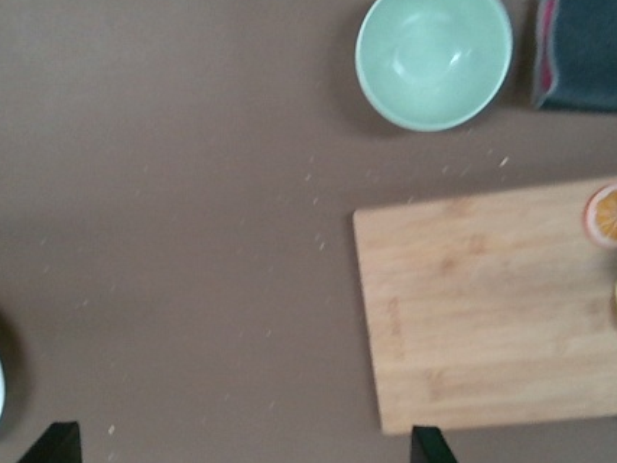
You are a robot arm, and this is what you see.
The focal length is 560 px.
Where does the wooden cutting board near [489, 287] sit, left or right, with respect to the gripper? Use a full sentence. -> The lateral correction needed for the wooden cutting board is to the right.
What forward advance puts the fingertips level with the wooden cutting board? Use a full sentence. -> Counting only the direction the gripper points, the wooden cutting board is ahead of the jaw tips by 0.359 m.
